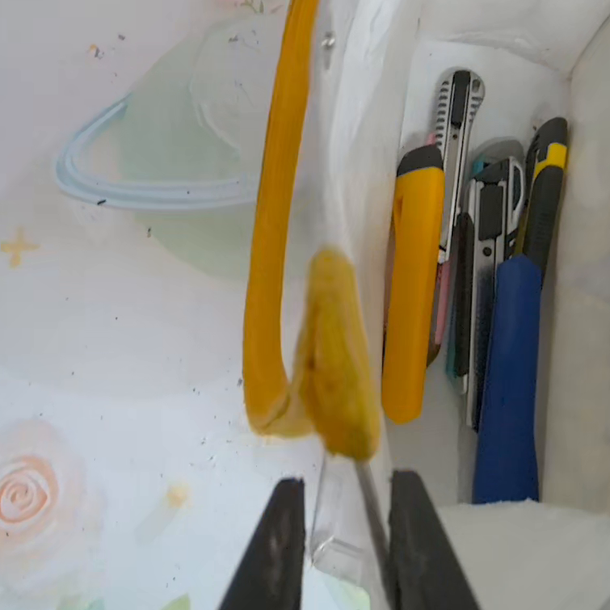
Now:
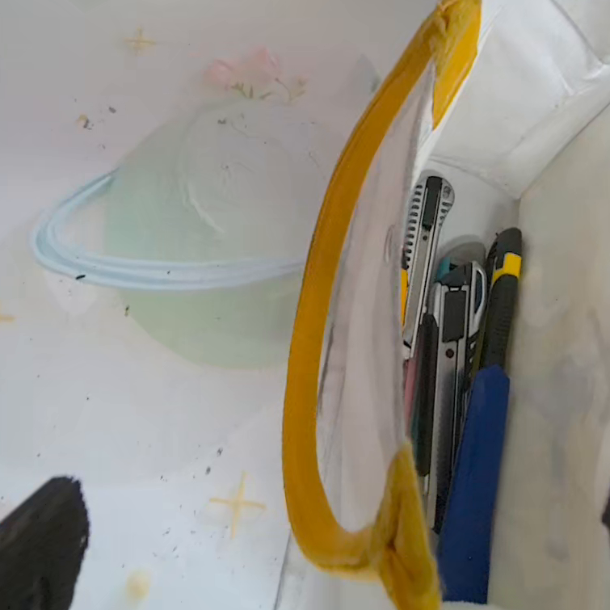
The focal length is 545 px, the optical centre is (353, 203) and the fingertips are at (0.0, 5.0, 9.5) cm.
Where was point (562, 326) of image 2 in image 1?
out of view
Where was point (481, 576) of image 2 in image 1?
[529, 474]
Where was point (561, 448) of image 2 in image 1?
out of view
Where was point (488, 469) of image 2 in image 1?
[523, 354]
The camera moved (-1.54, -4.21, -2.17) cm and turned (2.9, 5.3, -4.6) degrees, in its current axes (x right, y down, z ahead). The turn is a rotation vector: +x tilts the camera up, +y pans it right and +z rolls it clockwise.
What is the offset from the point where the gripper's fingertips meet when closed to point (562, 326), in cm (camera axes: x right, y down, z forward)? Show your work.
Same point in image 1: out of view, so can't triangulate
Depth by eye ≈ 31.9 cm
Right of the camera ≈ 12.3 cm
Down from the camera ≈ 6.8 cm
From the fingertips = (right, down, depth) − fingertips = (12.3, 6.8, 31.9) − (0.0, 5.0, 9.5) = (12.3, 1.8, 22.4) cm
Would closing now pinch that exact spot? no
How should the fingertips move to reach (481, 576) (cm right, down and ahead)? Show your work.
Same point in image 1: (529, 474)
Lens distortion: small, but non-square pixels can throw off triangulation
Depth by eye ≈ 29.9 cm
Right of the camera ≈ 7.1 cm
Down from the camera ≈ 19.2 cm
From the fingertips = (right, down, depth) − fingertips = (7.1, 19.2, 29.9) − (0.0, 5.0, 9.5) = (7.1, 14.2, 20.4) cm
Would closing now pinch that exact spot? no
